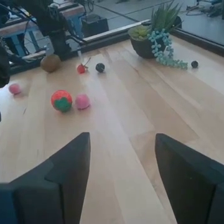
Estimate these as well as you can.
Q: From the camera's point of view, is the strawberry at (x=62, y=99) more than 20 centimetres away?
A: Yes.
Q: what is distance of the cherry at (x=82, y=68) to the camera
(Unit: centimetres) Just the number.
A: 55.3
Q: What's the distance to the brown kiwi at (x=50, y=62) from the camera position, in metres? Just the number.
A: 0.604
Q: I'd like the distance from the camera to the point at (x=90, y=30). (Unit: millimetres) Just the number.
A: 2473
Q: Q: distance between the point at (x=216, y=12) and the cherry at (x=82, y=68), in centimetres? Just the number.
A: 344.3
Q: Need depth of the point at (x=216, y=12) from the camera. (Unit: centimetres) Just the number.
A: 317.7
